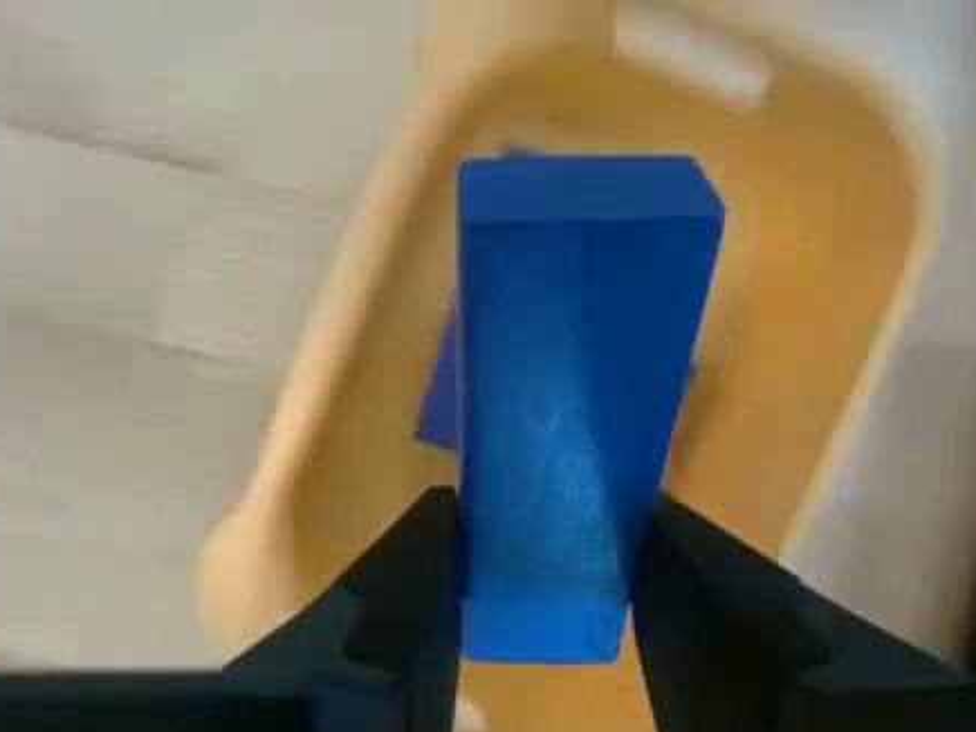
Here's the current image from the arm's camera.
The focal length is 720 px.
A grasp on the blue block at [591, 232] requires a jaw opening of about 2.3 cm.
